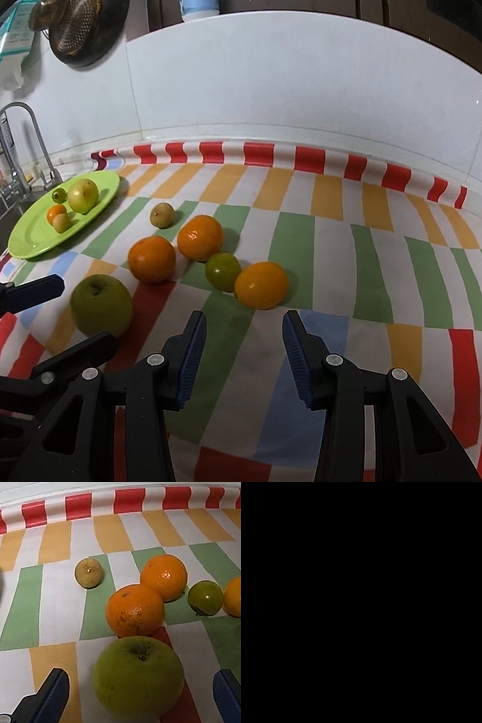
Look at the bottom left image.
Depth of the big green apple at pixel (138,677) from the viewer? ~11.5 centimeters
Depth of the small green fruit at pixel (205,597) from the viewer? ~18.5 centimeters
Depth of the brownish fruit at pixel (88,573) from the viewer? ~21.6 centimeters
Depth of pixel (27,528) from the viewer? ~33.6 centimeters
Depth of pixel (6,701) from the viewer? ~14.6 centimeters
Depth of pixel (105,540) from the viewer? ~29.4 centimeters
